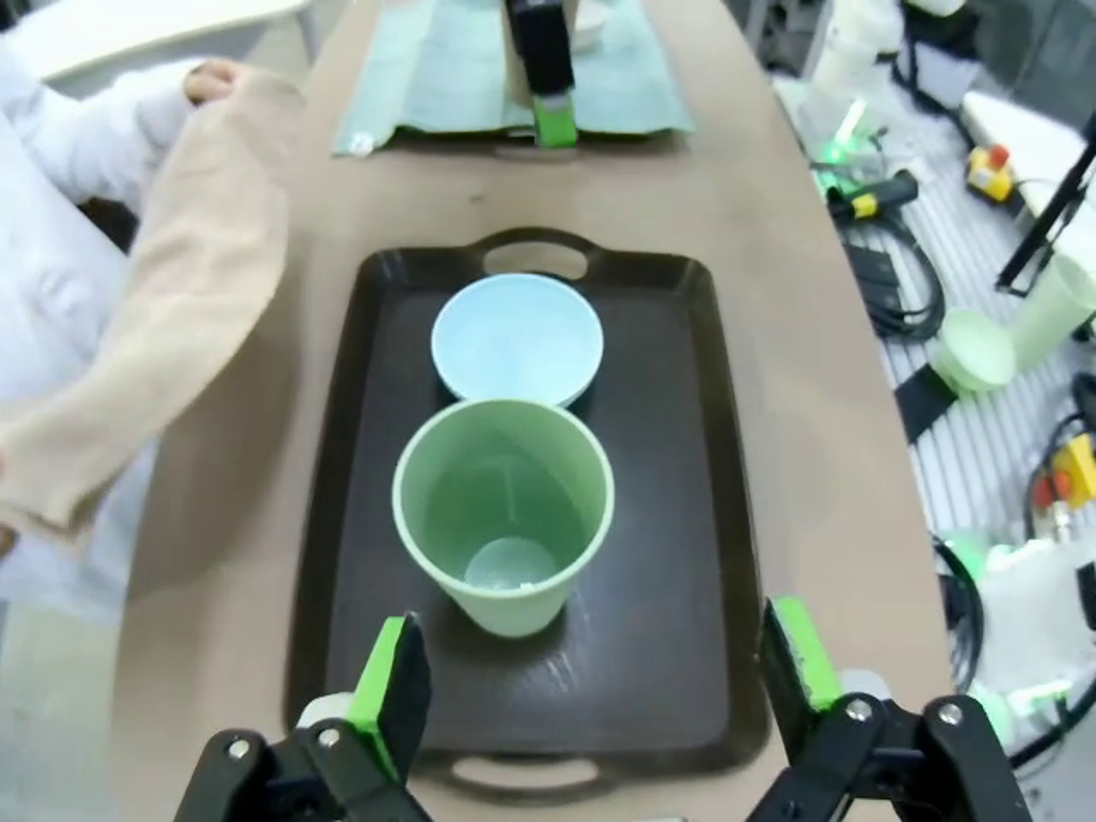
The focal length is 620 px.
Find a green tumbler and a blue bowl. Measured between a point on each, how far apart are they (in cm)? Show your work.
Green tumbler: pixel (504, 511), depth ≈ 35.4 cm
Blue bowl: pixel (518, 336), depth ≈ 40.8 cm
Offset in the image plane ≈ 10.8 cm
Depth offset = 40.8 − 35.4 = 5.4 cm
Straight-line distance = √(offset in the image plane² + depth offset²) = √(10.8² + 5.4²) = 12.1 cm
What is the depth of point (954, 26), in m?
1.553
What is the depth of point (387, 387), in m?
0.447
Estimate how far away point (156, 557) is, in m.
0.378
